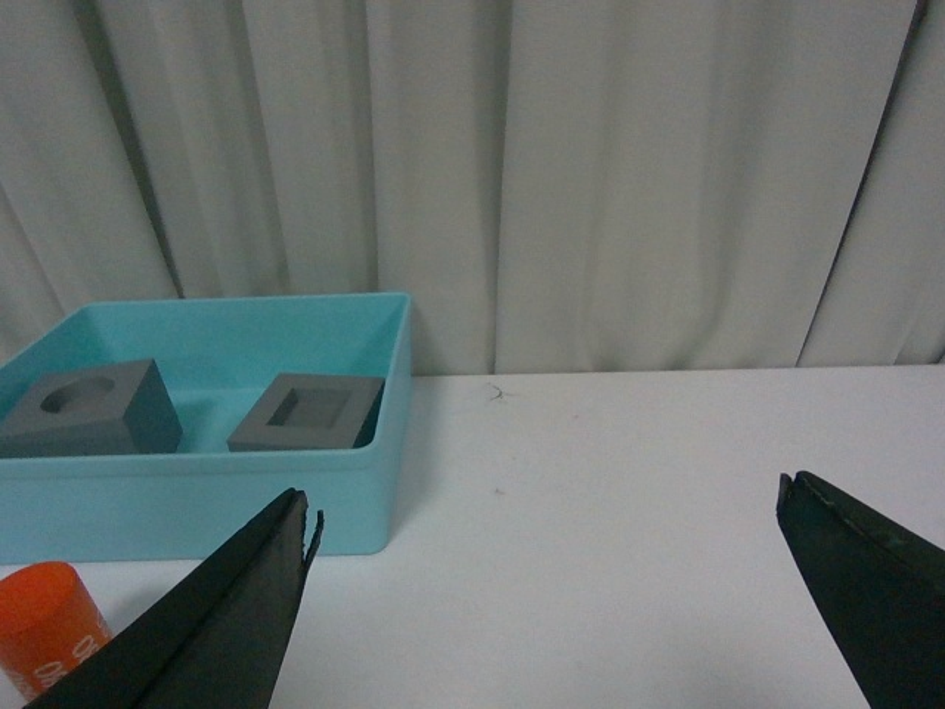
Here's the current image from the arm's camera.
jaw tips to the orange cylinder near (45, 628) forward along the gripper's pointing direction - 4.3 in
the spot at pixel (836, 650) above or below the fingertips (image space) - below
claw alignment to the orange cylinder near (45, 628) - left: 8.8 in; down: 7.6 in
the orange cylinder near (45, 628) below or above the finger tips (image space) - below
